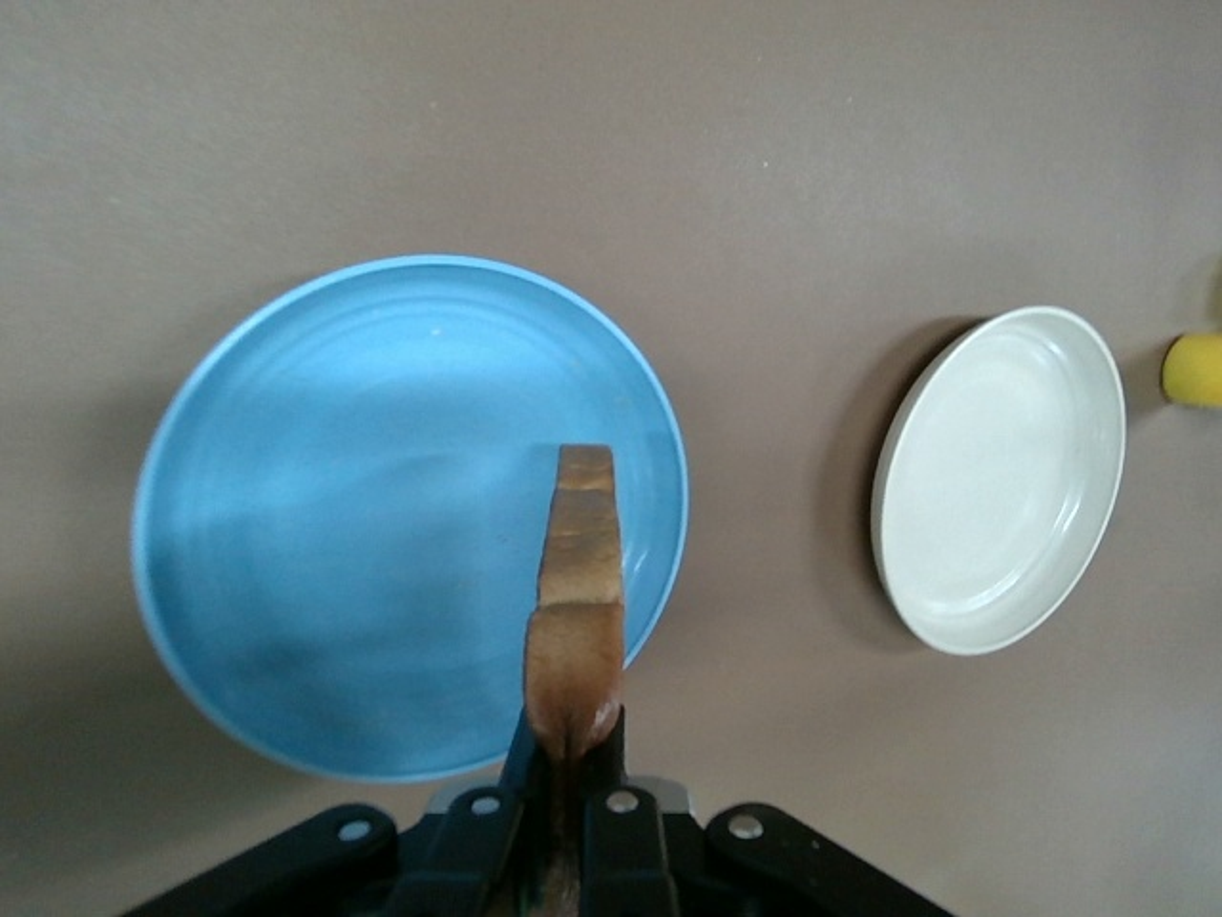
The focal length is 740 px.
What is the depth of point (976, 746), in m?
0.491
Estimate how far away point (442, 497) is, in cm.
27.9
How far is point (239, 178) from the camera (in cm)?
24.0
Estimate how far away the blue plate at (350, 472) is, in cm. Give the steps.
True span ≈ 19.5 cm
Edges: (180, 683), (631, 344)
Apparent span = √((631 - 180)² + (683 - 344)²) = 564 px
Depth = focal length × true span / apparent span = 740 × 19.5 / 564 = 25.6 cm
